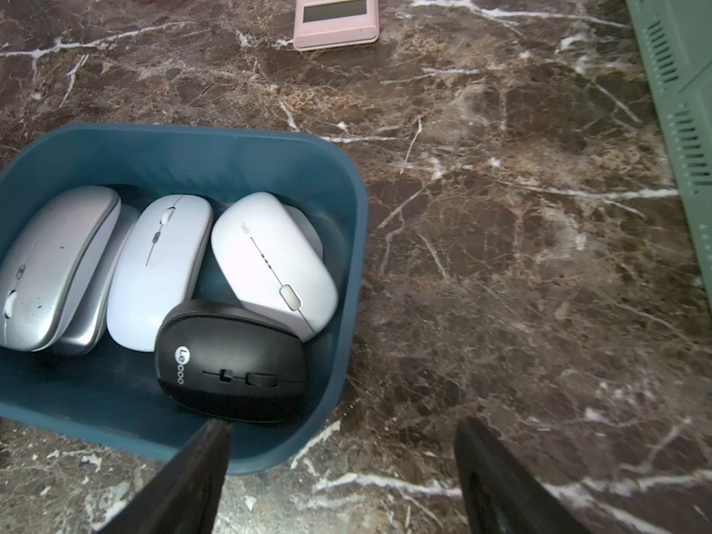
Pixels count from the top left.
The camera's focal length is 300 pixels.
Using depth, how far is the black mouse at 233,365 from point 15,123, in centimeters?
37.6 cm
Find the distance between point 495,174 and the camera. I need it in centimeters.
23.1 cm
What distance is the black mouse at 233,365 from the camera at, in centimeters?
16.0 cm
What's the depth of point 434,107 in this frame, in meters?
0.255 m
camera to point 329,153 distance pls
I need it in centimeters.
17.0 cm
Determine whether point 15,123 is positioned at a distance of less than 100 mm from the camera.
no
